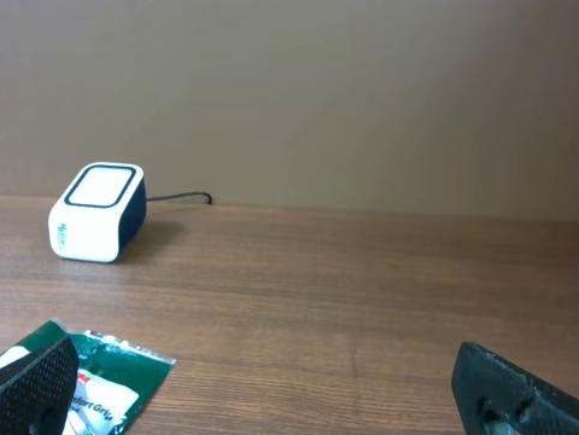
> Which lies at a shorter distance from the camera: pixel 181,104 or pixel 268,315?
pixel 268,315
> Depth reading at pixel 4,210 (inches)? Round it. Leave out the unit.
23
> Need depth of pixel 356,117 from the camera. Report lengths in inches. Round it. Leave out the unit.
23
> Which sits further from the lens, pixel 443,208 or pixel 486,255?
pixel 443,208
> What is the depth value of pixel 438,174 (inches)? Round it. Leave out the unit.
24
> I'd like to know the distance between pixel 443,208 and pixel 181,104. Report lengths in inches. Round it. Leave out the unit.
17
